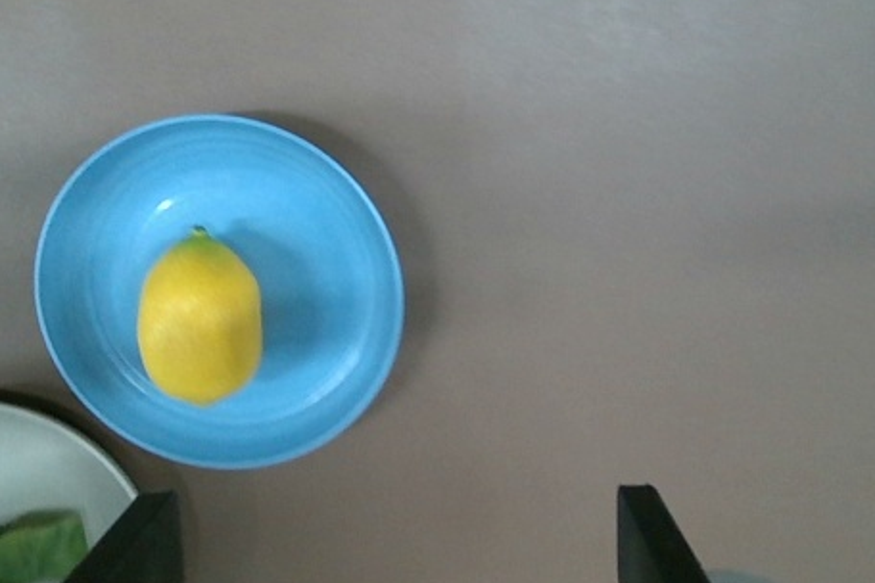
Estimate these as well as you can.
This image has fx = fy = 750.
which closer to hand, the green wrinkled lettuce at [37, 545] or the blue plate at [229, 175]: the blue plate
the lemon at [200, 305] left/right of gripper: left
the lemon at [200, 305] forward offset from the gripper tips along the tool axis: 19.4 centimeters
